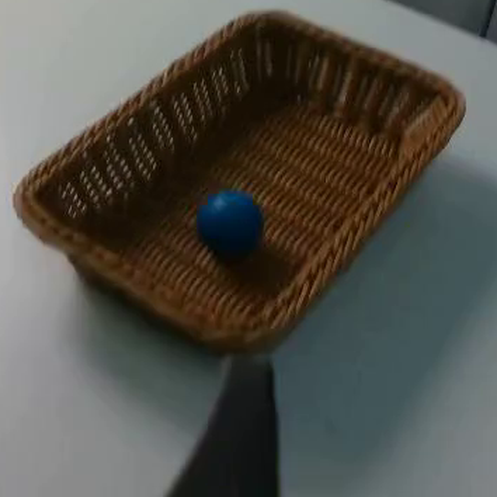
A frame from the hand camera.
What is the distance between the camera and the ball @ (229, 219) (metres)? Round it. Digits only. 0.54
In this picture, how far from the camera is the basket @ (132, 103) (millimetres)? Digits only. 589
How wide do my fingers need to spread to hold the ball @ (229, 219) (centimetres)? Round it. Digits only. 4
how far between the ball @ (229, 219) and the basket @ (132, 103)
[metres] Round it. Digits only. 0.11
